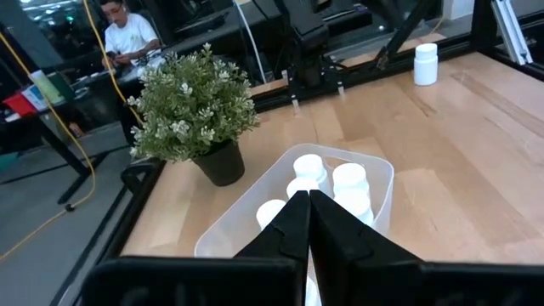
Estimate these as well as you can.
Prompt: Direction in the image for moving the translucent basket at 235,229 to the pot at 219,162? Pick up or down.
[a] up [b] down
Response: a

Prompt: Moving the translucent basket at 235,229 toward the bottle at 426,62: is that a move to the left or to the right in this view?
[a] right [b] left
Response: a

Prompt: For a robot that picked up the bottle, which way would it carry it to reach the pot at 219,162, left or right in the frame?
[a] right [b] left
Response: b

